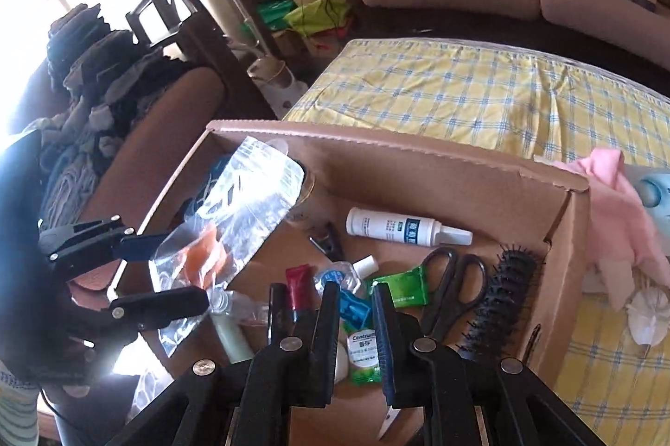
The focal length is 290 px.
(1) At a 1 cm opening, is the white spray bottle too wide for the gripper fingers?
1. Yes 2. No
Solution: 1
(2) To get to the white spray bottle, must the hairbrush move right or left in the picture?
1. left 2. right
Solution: 1
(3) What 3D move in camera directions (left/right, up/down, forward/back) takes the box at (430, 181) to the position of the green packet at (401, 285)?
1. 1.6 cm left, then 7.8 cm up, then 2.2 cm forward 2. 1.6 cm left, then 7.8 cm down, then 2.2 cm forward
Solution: 2
